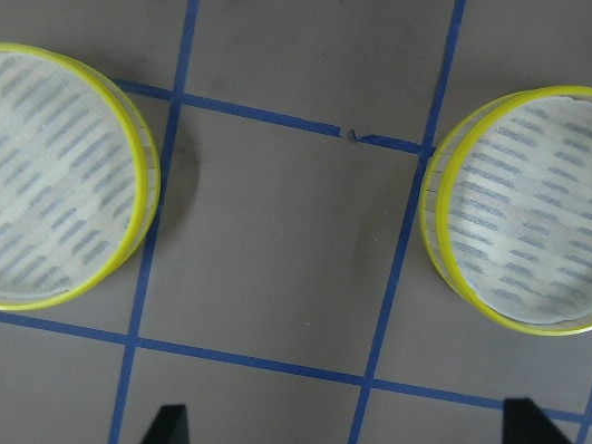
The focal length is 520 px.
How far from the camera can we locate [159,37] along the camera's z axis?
18.34 inches

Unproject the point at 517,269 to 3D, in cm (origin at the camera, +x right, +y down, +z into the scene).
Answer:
(21.1, 4.5, 48.6)

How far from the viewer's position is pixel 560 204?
1.570ft

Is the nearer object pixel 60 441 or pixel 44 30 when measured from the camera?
pixel 44 30

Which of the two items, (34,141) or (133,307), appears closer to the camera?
(34,141)

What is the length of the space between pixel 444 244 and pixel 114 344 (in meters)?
0.328

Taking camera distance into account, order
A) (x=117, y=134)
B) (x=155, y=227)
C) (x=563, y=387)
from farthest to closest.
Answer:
(x=563, y=387) → (x=155, y=227) → (x=117, y=134)

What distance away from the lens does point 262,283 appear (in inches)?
19.83

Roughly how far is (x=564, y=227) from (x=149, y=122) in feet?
1.314

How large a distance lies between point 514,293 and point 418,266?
0.306 ft

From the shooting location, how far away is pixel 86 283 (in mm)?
434

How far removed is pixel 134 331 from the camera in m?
0.507

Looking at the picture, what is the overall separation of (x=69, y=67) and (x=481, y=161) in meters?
0.358

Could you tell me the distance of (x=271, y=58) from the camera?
47.1 centimetres

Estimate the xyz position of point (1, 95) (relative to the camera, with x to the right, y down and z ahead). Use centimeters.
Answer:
(-25.0, -10.8, 44.2)

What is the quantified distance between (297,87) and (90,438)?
1.323 feet

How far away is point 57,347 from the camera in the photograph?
50.7 centimetres

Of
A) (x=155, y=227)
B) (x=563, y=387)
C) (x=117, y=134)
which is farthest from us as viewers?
(x=563, y=387)

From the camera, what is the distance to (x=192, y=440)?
1.726 ft

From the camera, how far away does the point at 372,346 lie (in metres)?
0.517

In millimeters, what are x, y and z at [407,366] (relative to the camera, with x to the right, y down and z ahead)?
(113, 147, 521)

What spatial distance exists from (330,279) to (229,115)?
184 millimetres
